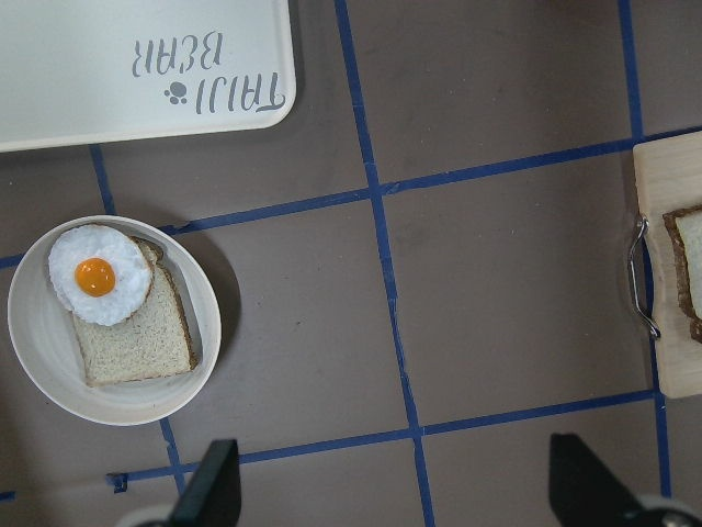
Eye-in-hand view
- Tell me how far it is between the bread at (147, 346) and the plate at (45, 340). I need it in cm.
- 10.2 cm.
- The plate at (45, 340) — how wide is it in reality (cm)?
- 19.8 cm.
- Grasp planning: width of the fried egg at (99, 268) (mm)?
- 93 mm.
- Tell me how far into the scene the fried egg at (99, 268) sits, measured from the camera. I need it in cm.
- 45.3 cm.
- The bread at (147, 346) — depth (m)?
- 0.478 m.
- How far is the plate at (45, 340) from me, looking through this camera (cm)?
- 48.7 cm.
